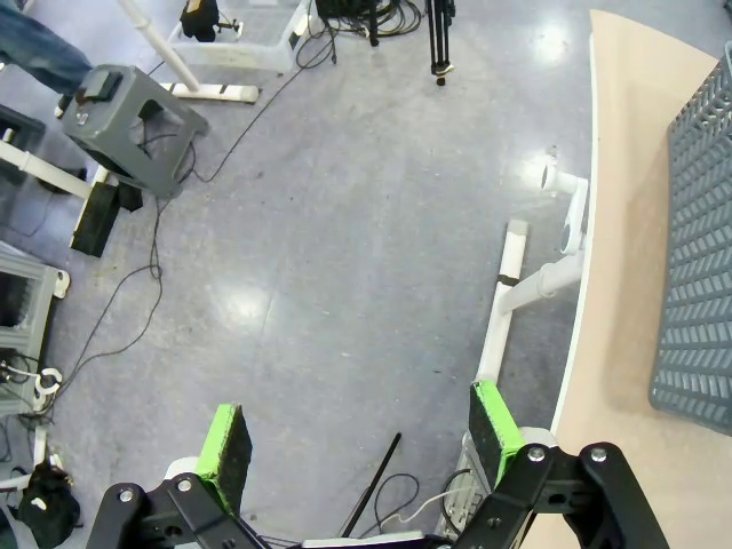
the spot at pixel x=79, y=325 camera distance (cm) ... 131.7
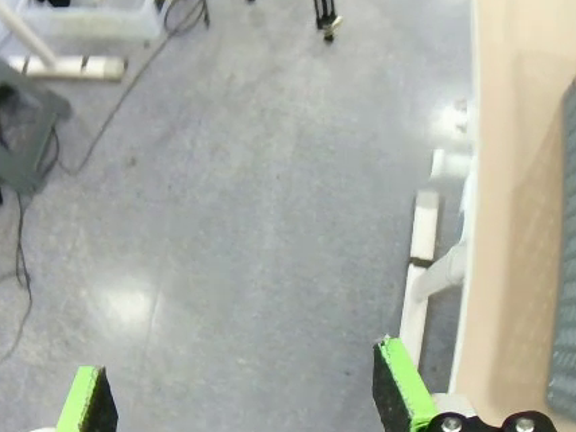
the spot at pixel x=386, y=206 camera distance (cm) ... 126.8
